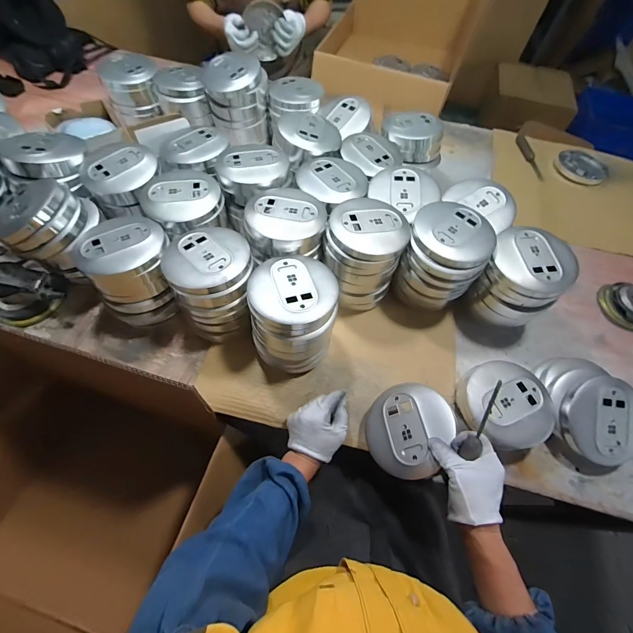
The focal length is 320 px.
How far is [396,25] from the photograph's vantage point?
1.222m

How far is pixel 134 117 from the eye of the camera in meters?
0.824

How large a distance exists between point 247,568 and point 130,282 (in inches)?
17.09

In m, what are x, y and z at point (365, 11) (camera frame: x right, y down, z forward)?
(0.182, -1.143, 1.210)

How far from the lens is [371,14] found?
1.213 metres

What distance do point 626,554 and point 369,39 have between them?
2003mm

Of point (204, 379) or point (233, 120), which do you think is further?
point (233, 120)

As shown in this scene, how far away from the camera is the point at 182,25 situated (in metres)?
1.576

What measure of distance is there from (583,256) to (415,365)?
1.769 feet

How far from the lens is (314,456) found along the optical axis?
0.492 meters

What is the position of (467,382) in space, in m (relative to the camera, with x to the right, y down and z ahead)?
(0.252, 0.110, 0.543)

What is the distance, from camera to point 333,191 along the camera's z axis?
1.933 feet

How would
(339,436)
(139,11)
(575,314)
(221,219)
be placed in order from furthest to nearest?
(139,11), (575,314), (221,219), (339,436)

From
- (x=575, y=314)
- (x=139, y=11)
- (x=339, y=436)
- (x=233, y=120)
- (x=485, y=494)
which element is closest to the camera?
(x=485, y=494)

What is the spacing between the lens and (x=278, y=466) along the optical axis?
0.456 meters

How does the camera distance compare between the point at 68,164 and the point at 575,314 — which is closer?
the point at 68,164

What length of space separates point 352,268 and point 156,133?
1.600ft

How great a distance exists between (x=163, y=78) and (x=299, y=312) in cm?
72.7

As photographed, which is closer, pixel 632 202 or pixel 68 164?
pixel 68 164

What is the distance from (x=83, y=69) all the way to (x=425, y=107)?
3.493ft

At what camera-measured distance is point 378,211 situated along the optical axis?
55.2cm

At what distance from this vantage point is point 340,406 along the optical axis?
0.521m

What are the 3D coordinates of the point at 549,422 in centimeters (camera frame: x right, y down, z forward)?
(37.1, 16.8, 51.7)
